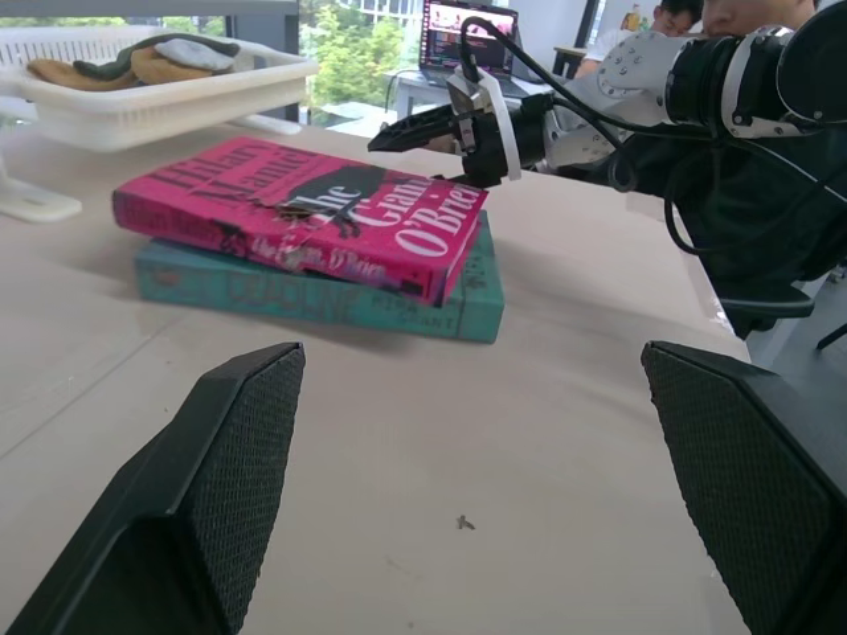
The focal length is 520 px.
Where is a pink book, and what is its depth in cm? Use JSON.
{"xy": [278, 205], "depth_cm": 34.9}
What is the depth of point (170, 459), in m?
0.063
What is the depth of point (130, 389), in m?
0.266
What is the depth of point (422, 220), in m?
0.355
